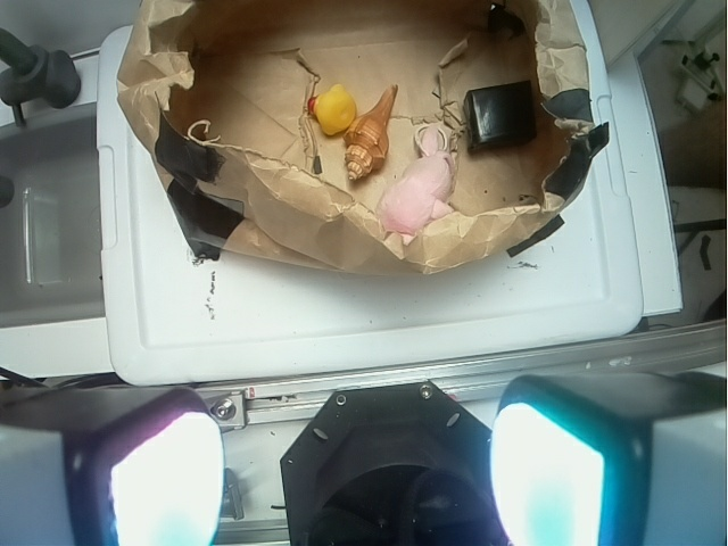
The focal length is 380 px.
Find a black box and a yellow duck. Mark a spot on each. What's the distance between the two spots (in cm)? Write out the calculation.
Black box: pixel (502, 114), depth ≈ 26.5 cm
Yellow duck: pixel (334, 109), depth ≈ 27.7 cm
Difference in the image plane ≈ 12.1 cm
Depth difference = 27.7 − 26.5 = 1.2 cm
Straight-line distance = √(difference in the image plane² + depth difference²) = √(12.1² + 1.2²) = 12.2 cm
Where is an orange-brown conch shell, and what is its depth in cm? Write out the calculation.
Pixel: (371, 134)
Edge pixels: (348, 129), (386, 135)
Size in the image = √((386 − 348)² + (135 − 129)²) = 38 px
True size ≈ 2.9 cm
Depth = focal length × true size / size in the image = 380 × 2.9 / 38 = 29.0 cm
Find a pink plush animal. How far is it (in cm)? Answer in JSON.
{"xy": [416, 193], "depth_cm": 25.5}
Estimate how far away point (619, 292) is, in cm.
28.8
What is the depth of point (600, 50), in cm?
29.6
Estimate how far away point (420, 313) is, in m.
0.29
